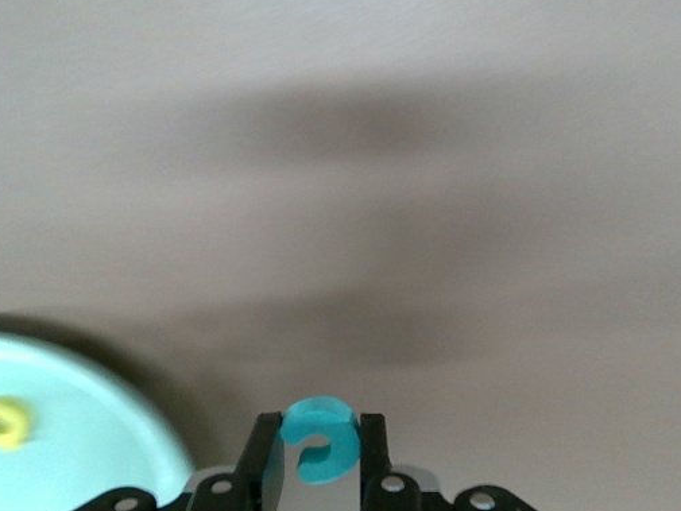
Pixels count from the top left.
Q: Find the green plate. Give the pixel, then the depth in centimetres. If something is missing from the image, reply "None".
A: 65,468, 27 cm
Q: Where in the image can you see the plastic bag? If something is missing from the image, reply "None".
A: None
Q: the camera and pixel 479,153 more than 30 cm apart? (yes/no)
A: No
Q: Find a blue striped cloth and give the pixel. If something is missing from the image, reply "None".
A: None
